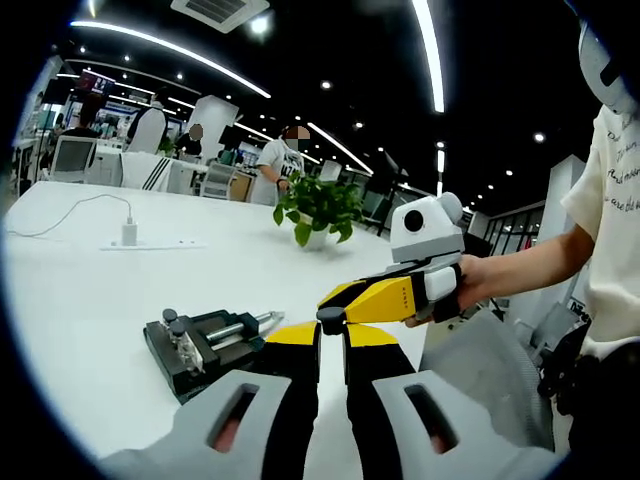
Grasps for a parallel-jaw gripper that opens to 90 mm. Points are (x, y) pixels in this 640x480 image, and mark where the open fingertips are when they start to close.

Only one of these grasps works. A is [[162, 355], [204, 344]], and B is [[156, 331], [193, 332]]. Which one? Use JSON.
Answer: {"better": "B", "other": "slips"}

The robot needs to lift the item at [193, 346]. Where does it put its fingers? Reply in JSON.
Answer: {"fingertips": [[162, 339], [193, 330]]}

